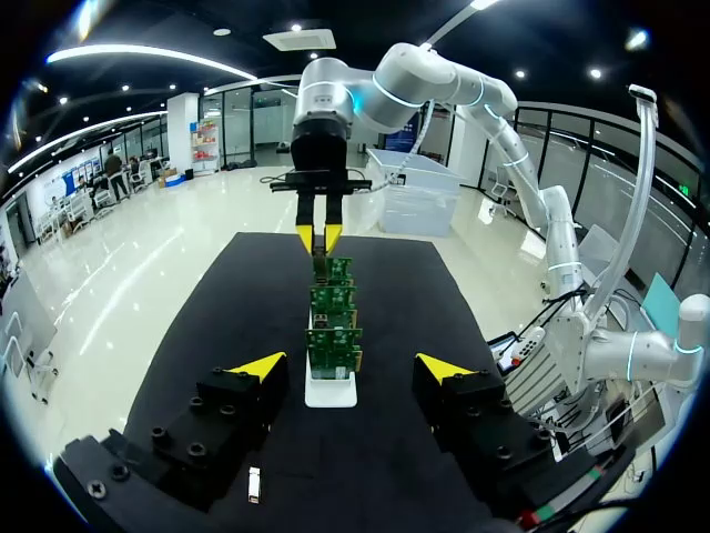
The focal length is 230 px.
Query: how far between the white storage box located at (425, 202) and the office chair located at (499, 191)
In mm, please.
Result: around 3037 millimeters
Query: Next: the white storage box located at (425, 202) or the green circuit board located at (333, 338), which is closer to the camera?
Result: the green circuit board
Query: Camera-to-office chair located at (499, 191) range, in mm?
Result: around 4098 millimeters
